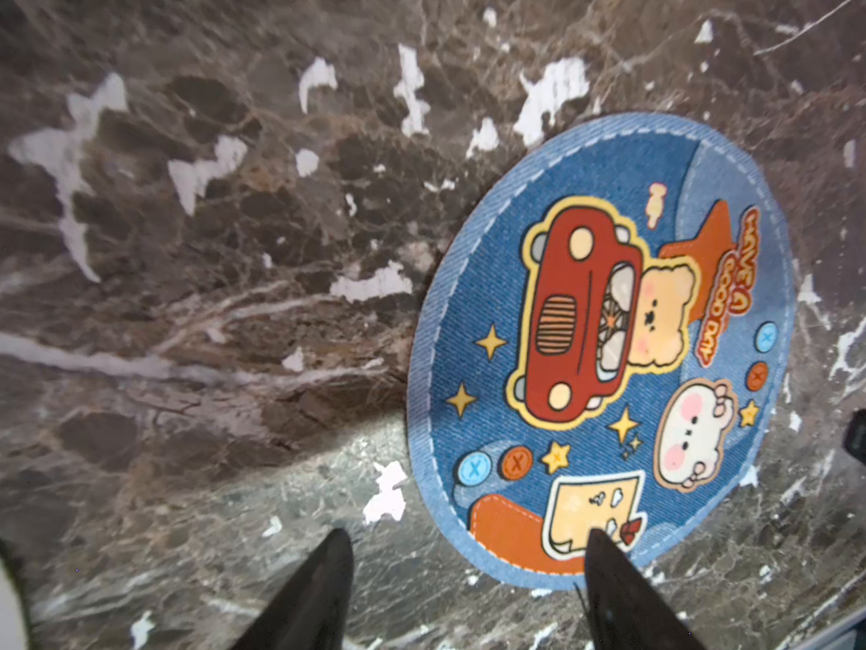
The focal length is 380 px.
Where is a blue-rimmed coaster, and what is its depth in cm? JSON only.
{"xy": [599, 353], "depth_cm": 14.4}
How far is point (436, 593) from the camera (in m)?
0.148
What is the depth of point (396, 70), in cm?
10.1
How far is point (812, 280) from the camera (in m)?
0.176
